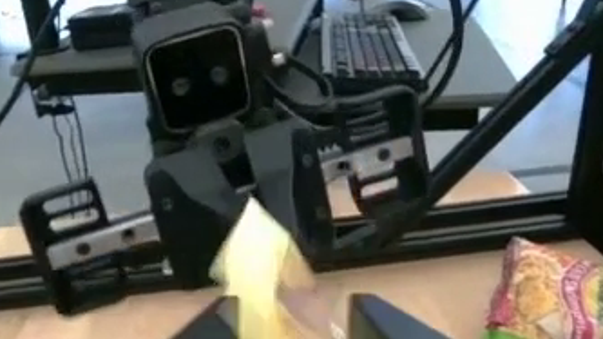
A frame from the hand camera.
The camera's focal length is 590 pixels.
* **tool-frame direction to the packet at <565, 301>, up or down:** down
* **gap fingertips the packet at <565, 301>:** 44cm
